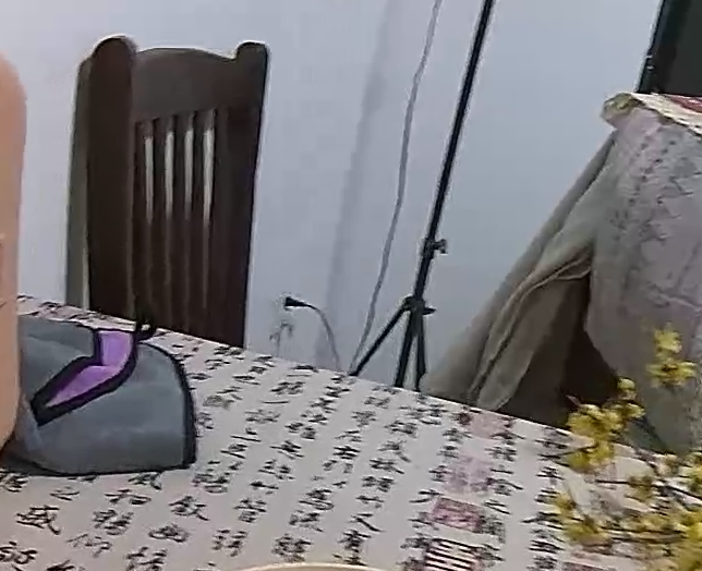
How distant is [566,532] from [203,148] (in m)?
0.714

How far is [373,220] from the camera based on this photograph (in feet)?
6.224

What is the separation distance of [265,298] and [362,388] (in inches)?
35.71

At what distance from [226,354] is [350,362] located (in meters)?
1.268

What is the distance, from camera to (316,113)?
5.178 ft

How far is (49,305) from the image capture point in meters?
0.725

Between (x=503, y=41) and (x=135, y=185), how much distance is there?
109.9 cm

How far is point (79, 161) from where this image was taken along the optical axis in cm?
80.1

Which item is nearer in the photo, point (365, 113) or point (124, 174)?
point (124, 174)

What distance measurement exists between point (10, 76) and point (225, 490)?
27.3 centimetres

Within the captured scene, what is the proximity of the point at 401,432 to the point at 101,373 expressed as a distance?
226mm

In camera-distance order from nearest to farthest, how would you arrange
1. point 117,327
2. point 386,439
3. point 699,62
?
point 386,439
point 117,327
point 699,62

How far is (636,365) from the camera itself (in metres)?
1.024

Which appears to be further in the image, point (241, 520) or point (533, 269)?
point (533, 269)

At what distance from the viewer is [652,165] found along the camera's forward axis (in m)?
1.070

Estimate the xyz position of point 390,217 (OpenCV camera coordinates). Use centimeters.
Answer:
(8.9, -15.7, 188.0)

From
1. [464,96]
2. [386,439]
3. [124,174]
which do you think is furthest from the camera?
[464,96]

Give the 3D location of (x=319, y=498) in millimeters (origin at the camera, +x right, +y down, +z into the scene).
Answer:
(-21, 131, 495)

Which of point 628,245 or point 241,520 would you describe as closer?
point 241,520

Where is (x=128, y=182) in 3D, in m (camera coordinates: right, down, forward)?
(-0.228, -0.110, 0.810)

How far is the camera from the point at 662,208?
102.8cm

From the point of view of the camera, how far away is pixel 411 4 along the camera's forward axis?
5.763 feet

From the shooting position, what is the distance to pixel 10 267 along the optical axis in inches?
16.64
